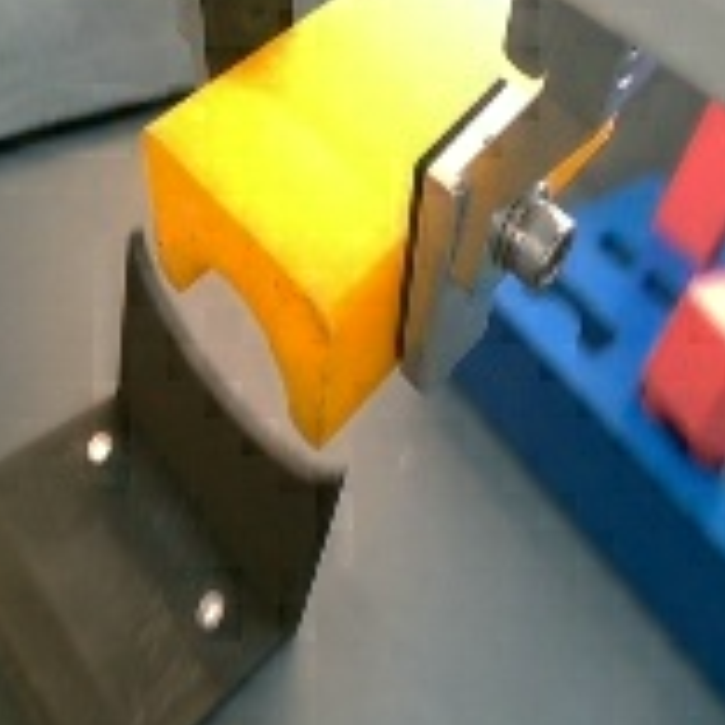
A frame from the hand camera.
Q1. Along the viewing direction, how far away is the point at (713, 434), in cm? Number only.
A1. 34.5

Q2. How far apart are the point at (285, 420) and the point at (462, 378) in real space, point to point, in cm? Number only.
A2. 10.8

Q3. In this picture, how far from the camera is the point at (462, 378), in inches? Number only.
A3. 16.3

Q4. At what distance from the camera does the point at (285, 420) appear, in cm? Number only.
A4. 36.4

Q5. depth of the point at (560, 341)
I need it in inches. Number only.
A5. 15.1

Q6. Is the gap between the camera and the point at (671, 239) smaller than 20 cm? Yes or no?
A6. no

